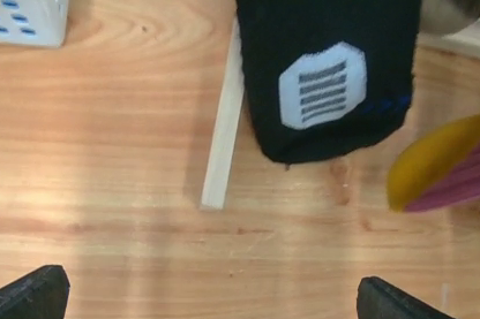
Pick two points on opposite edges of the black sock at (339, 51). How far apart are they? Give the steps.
Physical size ≈ 8.2 cm
Endpoints: (242, 51), (413, 51)
Apparent size = 413 - 242 = 171 px
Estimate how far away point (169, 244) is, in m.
0.286
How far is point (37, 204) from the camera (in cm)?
28.2
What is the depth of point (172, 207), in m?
0.289
